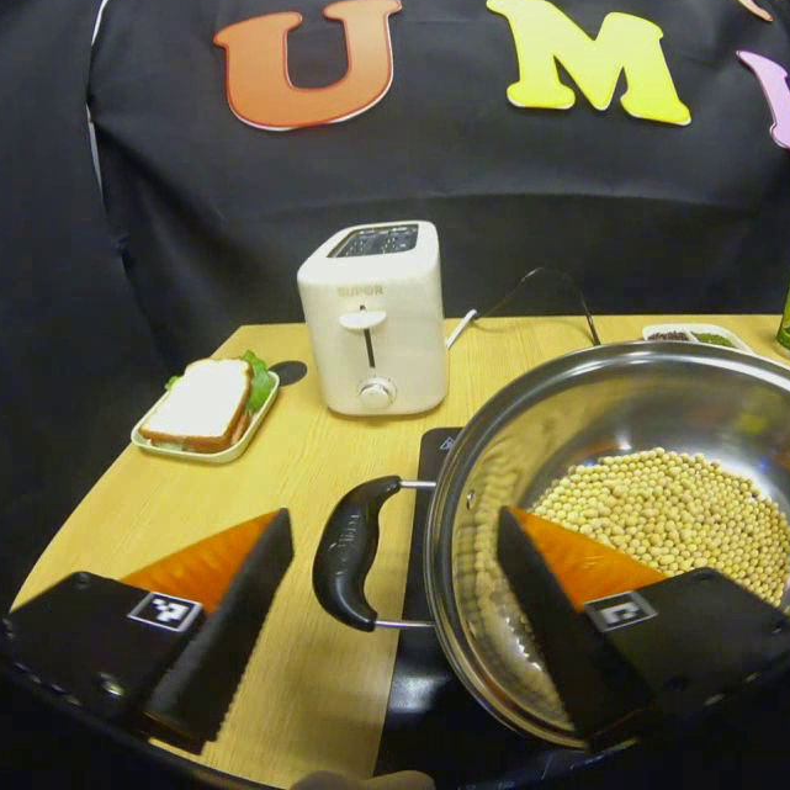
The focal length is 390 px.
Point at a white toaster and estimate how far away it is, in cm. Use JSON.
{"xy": [371, 274], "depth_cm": 30.3}
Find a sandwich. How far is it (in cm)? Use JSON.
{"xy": [217, 393], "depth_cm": 34.5}
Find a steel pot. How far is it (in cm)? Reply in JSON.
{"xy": [623, 397], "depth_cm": 21.9}
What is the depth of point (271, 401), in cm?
38.0
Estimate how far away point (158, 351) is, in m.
0.653
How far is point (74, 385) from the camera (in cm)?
47.8
